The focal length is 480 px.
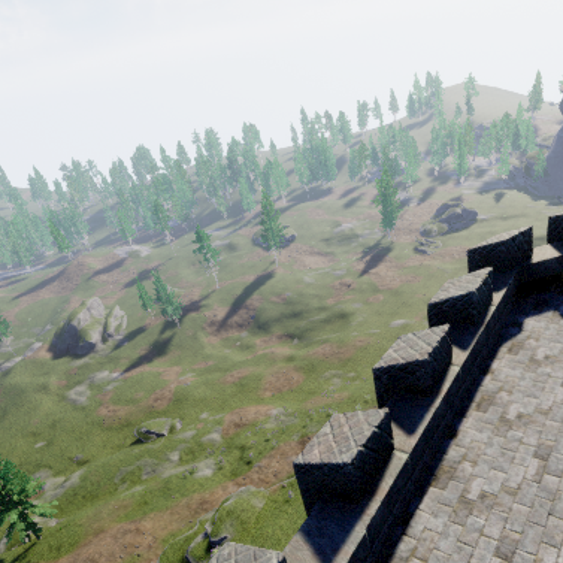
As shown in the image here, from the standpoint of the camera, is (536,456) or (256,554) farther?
(536,456)

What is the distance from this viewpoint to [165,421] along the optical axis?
54.0m

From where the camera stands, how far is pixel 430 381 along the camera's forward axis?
29.5ft

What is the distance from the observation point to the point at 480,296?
10.9m

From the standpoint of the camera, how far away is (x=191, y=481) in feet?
133

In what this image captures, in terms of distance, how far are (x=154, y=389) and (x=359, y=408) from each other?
3220cm

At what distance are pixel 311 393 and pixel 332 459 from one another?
159 ft

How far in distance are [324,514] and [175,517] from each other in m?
34.5

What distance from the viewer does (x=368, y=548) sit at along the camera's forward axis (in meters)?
6.77

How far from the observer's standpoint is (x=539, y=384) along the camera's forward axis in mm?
10045

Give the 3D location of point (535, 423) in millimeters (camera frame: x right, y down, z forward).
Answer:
(5184, 2922, 9086)

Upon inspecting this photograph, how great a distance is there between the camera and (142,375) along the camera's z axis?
70.2m

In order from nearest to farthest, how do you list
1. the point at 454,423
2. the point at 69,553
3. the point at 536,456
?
1. the point at 536,456
2. the point at 454,423
3. the point at 69,553

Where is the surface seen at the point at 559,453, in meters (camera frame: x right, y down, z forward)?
(5.22, 3.25, 8.28)

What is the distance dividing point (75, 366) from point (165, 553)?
5356cm

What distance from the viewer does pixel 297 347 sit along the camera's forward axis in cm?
7131

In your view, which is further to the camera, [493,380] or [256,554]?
[493,380]

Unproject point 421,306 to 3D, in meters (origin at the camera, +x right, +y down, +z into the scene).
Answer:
(20.97, 4.11, 69.23)

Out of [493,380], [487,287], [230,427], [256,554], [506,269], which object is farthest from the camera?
[230,427]

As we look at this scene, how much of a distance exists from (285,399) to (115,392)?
86.9ft

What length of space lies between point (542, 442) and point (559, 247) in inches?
285

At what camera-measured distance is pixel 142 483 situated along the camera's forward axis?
44.6 m
